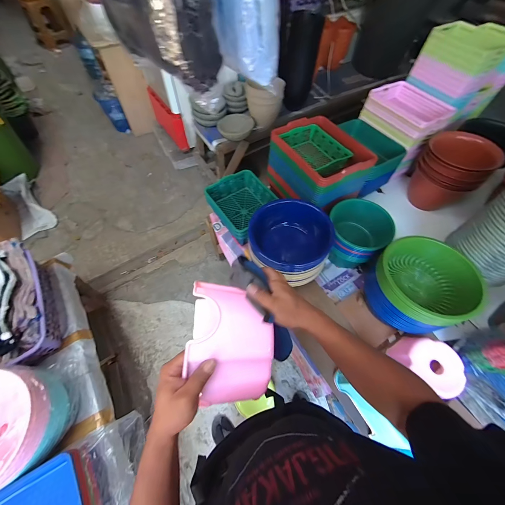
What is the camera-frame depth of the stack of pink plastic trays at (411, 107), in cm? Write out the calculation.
Edge pixels: (379, 87), (445, 122)
Physical size across the view ≈ 36.9 cm
Size in pixels = sqrt((445 - 379)^2 + (122 - 87)^2) = 75 px
Focal length ≈ 230 px
Depth = focal length * physical size / size in pixels = 230 * 36.9 / 75 = 113.2 cm
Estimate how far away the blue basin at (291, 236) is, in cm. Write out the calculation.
Edge pixels: (247, 236), (335, 236)
Physical size across the view ≈ 34.7 cm
Size in pixels = 335 - 247 = 88 px
Depth = focal length * physical size / size in pixels = 230 * 34.7 / 88 = 90.7 cm
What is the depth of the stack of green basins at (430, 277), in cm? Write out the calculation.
Edge pixels: (377, 282), (486, 282)
Physical size across the view ≈ 38.6 cm
Size in pixels = 486 - 377 = 109 px
Depth = focal length * physical size / size in pixels = 230 * 38.6 / 109 = 81.4 cm
